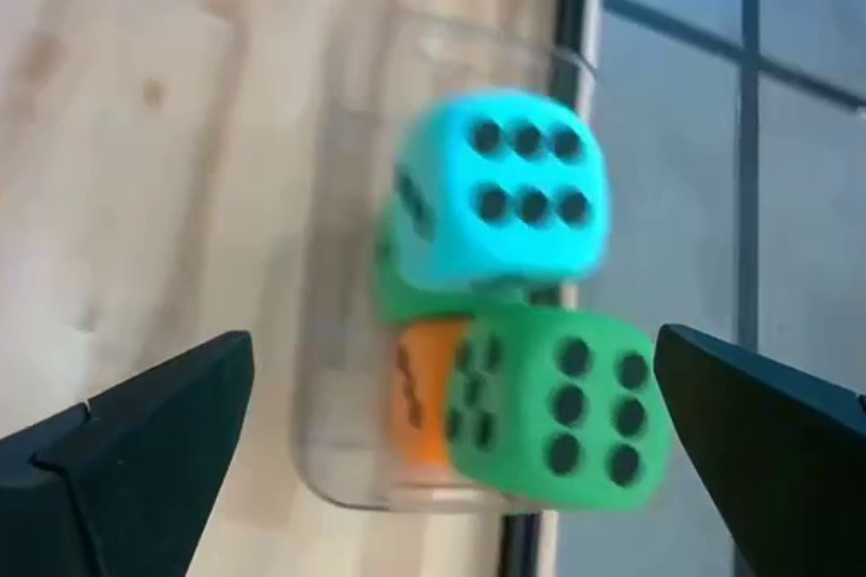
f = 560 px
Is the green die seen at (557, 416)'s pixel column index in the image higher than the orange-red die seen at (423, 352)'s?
yes

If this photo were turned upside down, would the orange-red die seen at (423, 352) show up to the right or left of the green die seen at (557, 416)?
right

